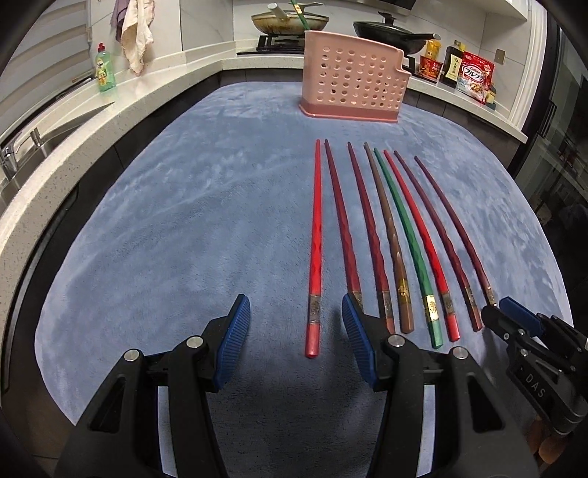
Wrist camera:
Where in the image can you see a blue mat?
(x=183, y=220)
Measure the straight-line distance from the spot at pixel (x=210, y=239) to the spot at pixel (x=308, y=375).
Approx. 11.9cm.
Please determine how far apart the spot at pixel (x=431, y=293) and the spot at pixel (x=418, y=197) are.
Approx. 11.7cm.
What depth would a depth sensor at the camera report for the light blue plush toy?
Light blue plush toy not visible.
